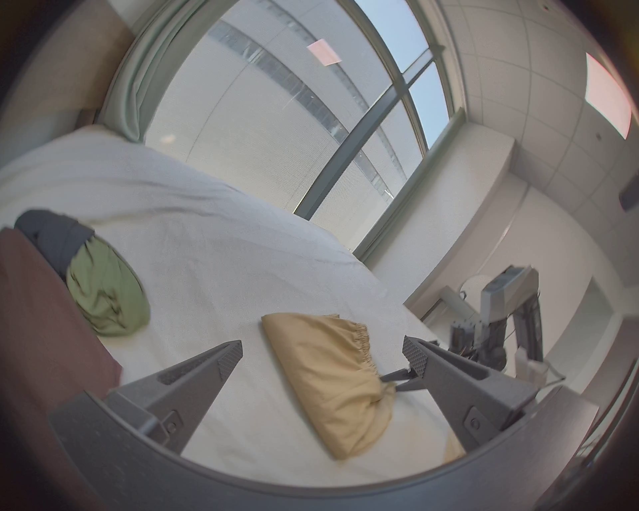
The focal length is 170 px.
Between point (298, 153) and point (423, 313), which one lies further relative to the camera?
point (423, 313)

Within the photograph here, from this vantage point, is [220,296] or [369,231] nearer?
[220,296]

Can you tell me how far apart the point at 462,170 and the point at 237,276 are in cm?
253.0

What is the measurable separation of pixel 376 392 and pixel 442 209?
83.50 inches

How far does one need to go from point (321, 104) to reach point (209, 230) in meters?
1.245

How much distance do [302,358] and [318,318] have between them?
4.40 inches

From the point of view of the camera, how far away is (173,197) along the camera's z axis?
0.402 m

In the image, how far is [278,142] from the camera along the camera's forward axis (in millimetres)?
1065

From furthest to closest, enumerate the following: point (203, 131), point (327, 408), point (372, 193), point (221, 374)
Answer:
1. point (372, 193)
2. point (203, 131)
3. point (327, 408)
4. point (221, 374)

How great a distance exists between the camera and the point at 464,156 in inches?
62.16

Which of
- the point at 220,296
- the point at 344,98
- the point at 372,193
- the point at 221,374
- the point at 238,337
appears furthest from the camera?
the point at 372,193

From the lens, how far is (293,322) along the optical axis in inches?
11.53

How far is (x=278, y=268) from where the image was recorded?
493 mm

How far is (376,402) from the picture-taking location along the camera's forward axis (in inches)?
10.41

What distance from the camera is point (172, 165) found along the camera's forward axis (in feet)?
1.870

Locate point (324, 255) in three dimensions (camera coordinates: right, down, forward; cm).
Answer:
(3.0, -0.5, 91.3)

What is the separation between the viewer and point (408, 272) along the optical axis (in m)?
1.877

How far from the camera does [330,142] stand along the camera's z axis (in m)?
1.278

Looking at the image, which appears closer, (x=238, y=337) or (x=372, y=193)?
(x=238, y=337)

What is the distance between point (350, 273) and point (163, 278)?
2.700ft

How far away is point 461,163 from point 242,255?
2554mm

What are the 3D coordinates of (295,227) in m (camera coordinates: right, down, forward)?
(-0.141, -0.173, 1.024)

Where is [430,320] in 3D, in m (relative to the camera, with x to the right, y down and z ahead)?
(1.608, 0.939, 2.153)
